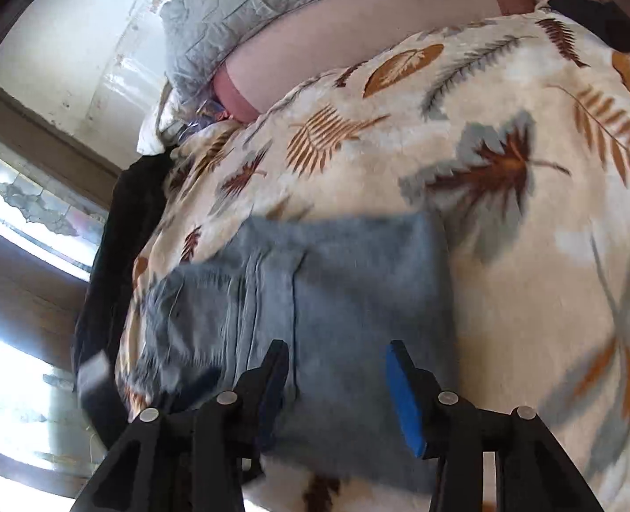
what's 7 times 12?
84

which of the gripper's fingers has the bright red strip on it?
the bright strip is actually blue, and it's on the right finger.

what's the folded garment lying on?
a leaf-patterned blanket

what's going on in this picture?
a black gripper is over a folded bluish-grey garment on a cream blanket printed with autumn leaves.

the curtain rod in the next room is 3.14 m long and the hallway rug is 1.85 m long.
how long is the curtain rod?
3.14 m

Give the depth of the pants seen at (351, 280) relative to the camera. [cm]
The camera is 19.8 centimeters from the pants seen at (351, 280).

